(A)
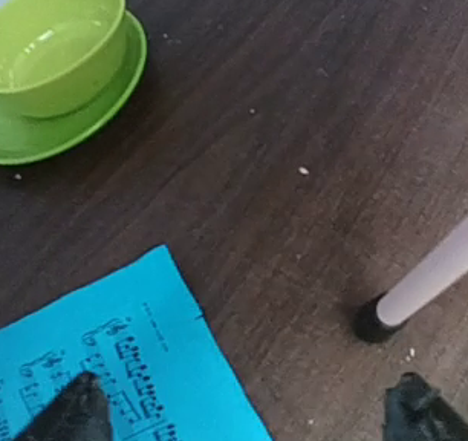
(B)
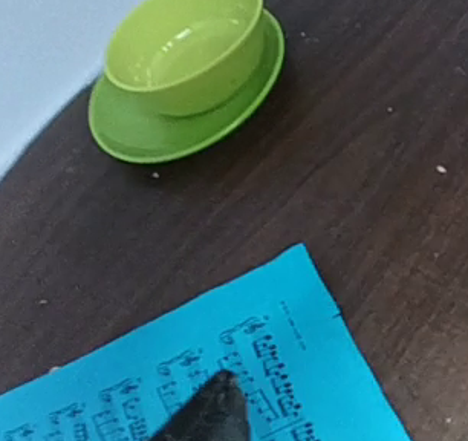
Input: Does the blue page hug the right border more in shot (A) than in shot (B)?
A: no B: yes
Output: A
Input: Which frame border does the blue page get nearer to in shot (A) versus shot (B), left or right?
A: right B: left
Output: B
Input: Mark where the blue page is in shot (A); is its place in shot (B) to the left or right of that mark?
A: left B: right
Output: B
